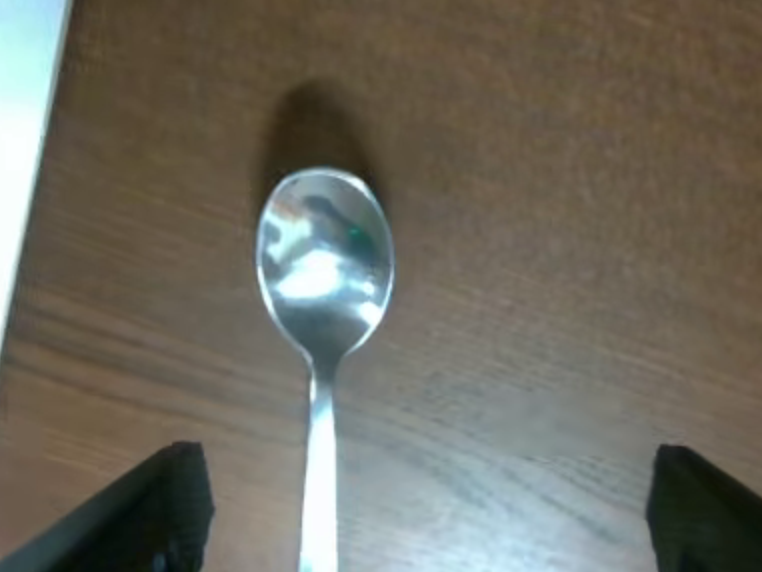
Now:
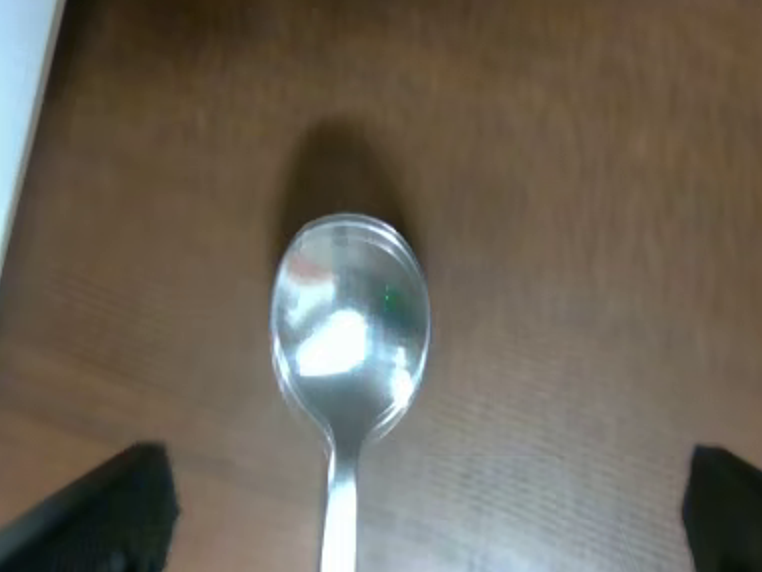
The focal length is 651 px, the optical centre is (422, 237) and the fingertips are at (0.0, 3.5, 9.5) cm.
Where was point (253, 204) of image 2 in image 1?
[238, 157]
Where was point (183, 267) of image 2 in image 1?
[178, 212]
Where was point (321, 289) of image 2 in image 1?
[299, 229]
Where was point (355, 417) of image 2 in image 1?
[330, 343]
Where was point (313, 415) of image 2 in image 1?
[294, 340]
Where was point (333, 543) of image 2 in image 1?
[314, 452]
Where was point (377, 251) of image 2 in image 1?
[345, 194]
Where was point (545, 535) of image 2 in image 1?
[499, 443]
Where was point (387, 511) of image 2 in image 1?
[359, 422]
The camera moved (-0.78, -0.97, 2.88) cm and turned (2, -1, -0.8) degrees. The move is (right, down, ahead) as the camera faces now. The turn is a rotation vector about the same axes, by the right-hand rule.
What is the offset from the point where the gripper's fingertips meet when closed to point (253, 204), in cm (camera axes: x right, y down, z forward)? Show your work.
Match in image 1: (238, 157)
Lens distortion: small
With the camera's turn undone = (238, 157) rotated by (-2, 1, 0.8) degrees = (252, 178)
Shift in y = 178 - 204 = -26 px
Pixels from centre = 178 - 237 = -59 px
Depth = (focal length * move down - pixels from centre * move ahead) / shift = (651 * (-0.97) - (-59) * 2.88) / (-26) = (-631.47 - (-169.92)) / (-26) = -461.55 / (-26) = 17.8 cm
Right of the camera = (x - centre x) * depth / focal length = (253 - 422) * 17.8 / 651 = -4.6 cm
Down from the camera = (y - centre y) * depth / focal length = (204 - 237) * 17.8 / 651 = -0.9 cm
Offset = (right, down, depth) - fingertips = (-4.6, -0.9, 17.8) - (0.0, 3.5, 9.5) = (-4.6, -4.4, 8.3) cm
Is that point where the fingertips would close? no
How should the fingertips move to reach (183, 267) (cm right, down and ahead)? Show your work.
Match in image 1: (178, 212)
Lens distortion: small
With the camera's turn undone = (178, 212) rotated by (-2, 1, 0.8) degrees = (191, 232)
Shift in y = 232 - 267 = -35 px
Pixels from centre = 232 - 237 = -5 px
Depth = (focal length * move down - pixels from centre * move ahead) / shift = (651 * (-0.97) - (-5) * 2.88) / (-35) = (-631.47 - (-14.4)) / (-35) = -617.07 / (-35) = 17.6 cm
Right of the camera = (x - centre x) * depth / focal length = (183 - 422) * 17.6 / 651 = -6.5 cm
Down from the camera = (y - centre y) * depth / focal length = (267 - 237) * 17.6 / 651 = 0.8 cm
Offset = (right, down, depth) - fingertips = (-6.5, 0.8, 17.6) - (0.0, 3.5, 9.5) = (-6.5, -2.7, 8.1) cm
Is that point where the fingertips would close? no
